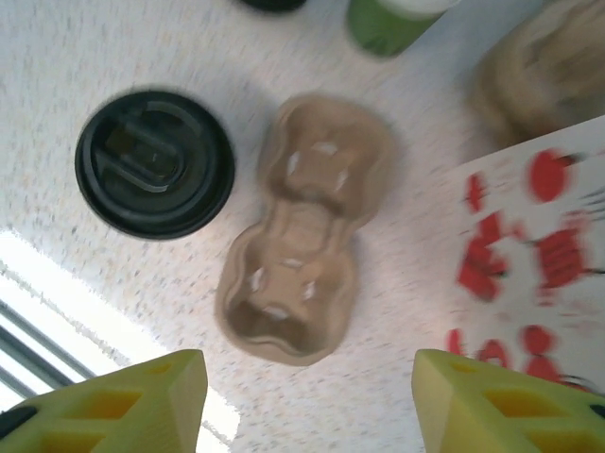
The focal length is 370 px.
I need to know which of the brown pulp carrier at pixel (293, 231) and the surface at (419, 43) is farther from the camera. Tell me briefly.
The surface at (419, 43) lies farther out.
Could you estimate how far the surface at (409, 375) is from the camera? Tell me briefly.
I'd estimate 13.5 inches.
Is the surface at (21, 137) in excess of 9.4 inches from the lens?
Yes
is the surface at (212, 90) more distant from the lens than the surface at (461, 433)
Yes
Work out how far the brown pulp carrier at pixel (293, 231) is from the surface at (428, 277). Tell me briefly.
Best guess: 5.8 inches.
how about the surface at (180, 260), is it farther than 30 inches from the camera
No
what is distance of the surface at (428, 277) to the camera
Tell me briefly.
Close to 13.9 inches.
